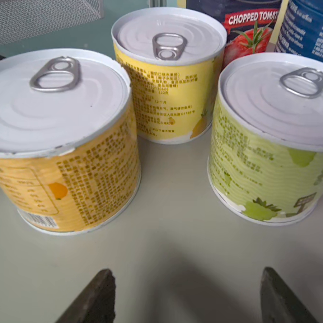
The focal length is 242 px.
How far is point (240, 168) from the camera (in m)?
0.121
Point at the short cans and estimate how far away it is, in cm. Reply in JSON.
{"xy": [43, 137], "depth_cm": 9.4}
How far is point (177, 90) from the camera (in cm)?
14.6
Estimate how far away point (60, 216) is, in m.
0.115
